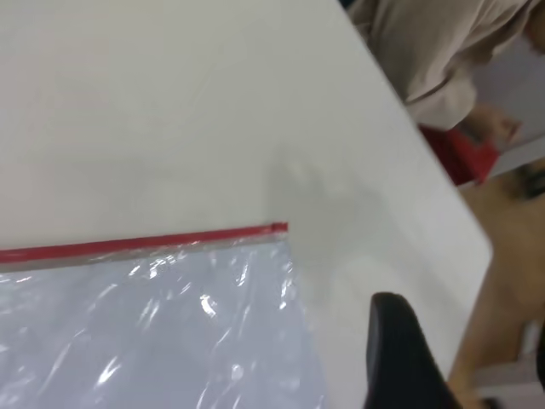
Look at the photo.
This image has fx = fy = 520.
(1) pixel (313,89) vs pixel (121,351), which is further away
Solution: pixel (313,89)
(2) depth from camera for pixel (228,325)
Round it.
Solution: 18 inches
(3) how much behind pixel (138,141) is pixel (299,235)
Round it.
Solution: 4 inches
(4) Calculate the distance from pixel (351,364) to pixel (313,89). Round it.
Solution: 14 inches
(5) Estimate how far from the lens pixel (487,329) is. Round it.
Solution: 95 inches
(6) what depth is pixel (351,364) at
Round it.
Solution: 22 inches
